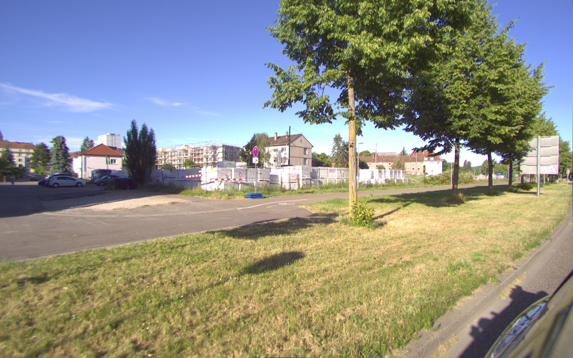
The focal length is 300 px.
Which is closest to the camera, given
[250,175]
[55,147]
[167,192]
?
[167,192]

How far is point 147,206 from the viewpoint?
1350 centimetres

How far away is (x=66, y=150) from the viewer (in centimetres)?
7021

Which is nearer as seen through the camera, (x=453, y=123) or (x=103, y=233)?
(x=103, y=233)

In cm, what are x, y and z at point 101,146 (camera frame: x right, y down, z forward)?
(-4614, -703, 7537)

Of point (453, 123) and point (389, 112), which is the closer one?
point (389, 112)

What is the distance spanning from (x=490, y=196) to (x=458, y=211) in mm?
10093

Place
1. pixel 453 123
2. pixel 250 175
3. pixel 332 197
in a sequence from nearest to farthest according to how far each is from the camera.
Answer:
pixel 453 123
pixel 332 197
pixel 250 175

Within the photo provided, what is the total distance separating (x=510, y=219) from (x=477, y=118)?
28.5ft

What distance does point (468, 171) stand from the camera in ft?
195

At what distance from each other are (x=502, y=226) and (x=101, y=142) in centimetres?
8649

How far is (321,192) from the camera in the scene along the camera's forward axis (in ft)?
73.2

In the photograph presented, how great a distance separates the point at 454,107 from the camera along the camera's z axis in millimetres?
14632

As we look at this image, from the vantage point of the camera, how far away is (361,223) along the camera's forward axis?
8.34 meters

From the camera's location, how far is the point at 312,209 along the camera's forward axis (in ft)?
40.4

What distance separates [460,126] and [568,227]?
22.7 ft

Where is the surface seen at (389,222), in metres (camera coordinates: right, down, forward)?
(3.32, 1.40, 9.19)

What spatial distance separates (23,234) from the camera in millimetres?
7513

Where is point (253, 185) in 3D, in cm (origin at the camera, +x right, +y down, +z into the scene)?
(-202, 63, 2048)

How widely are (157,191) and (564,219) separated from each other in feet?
72.8

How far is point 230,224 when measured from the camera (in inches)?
327

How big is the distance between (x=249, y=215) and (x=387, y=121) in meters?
5.57

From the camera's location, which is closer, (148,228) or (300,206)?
(148,228)
